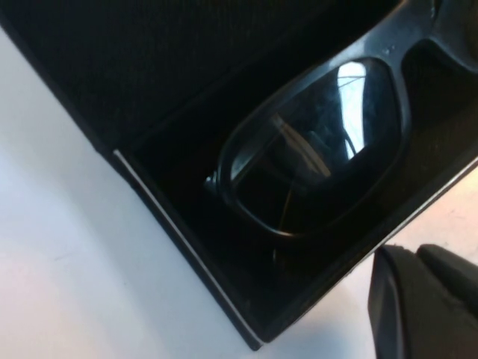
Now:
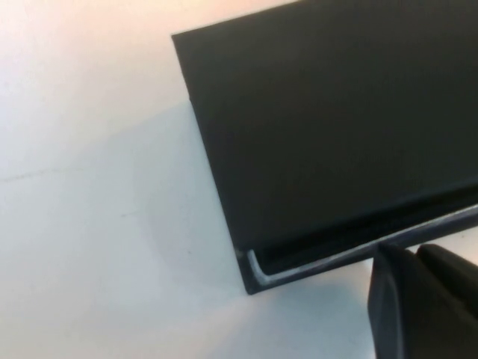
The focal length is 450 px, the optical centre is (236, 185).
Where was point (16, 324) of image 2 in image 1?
out of view
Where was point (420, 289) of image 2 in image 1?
on the gripper
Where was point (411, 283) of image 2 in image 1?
on the gripper
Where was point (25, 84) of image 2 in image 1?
out of view
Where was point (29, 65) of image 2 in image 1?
out of view
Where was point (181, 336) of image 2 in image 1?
out of view
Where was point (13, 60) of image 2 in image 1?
out of view
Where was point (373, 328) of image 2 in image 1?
on the gripper
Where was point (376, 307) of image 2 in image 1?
on the gripper
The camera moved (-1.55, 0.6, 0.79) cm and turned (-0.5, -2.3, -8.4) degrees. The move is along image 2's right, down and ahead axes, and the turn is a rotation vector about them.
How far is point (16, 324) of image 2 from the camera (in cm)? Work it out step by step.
In image 1: out of view, so can't triangulate
Depth ≈ 15.0 cm
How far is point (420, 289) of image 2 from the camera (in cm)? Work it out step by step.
In image 1: it moves with the camera, so can't triangulate
Depth ≈ 8.9 cm
